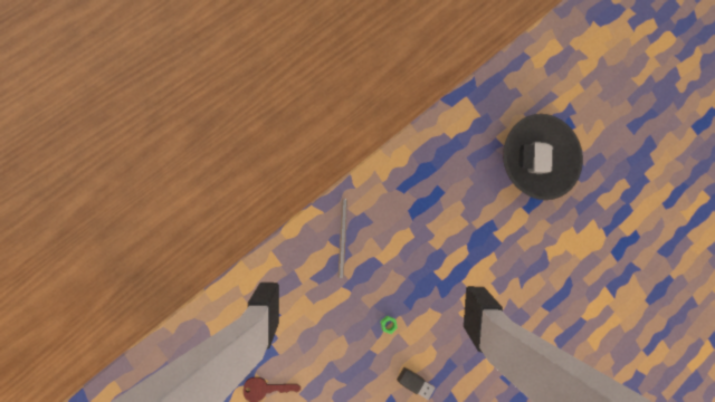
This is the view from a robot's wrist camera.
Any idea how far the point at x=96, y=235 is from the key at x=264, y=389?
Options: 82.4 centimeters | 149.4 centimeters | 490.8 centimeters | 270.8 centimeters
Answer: 82.4 centimeters
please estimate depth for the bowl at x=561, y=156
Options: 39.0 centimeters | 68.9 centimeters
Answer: 39.0 centimeters
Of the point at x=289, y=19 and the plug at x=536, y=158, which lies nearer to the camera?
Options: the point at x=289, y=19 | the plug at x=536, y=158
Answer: the plug at x=536, y=158
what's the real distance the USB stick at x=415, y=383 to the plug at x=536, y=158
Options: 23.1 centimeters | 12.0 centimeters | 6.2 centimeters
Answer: 23.1 centimeters
